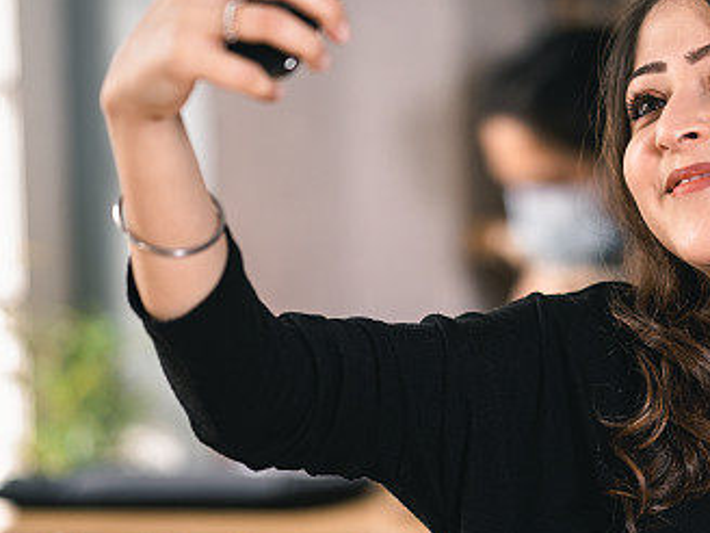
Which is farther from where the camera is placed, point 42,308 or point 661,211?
point 42,308

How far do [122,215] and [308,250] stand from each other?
251cm

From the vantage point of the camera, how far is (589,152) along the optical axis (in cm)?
363

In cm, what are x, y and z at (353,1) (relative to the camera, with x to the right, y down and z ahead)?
(0, -49, 398)

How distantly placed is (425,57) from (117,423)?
0.89m

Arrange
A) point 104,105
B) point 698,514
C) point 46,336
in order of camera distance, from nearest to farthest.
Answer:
point 104,105 < point 698,514 < point 46,336

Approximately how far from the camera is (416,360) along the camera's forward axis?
163cm

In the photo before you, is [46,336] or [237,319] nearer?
[237,319]

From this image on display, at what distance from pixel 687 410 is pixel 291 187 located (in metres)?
2.30

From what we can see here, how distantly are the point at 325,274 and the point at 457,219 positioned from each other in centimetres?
30

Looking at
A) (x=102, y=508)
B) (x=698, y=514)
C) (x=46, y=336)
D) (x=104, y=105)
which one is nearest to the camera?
(x=104, y=105)

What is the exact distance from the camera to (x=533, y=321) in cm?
172

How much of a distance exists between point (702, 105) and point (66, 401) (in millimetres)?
2276

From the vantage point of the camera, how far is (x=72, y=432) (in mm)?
3771

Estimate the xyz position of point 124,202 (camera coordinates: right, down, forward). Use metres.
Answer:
(-0.15, -0.04, 1.38)

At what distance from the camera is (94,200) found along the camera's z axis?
13.2 feet

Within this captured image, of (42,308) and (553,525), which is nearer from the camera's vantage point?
(553,525)

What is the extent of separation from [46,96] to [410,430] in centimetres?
248

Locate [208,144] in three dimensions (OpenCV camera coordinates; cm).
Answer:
(-25, -21, 377)

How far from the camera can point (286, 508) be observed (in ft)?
9.58

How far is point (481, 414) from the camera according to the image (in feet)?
5.42

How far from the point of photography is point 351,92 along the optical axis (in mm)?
3983

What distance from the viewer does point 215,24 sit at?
1232 millimetres
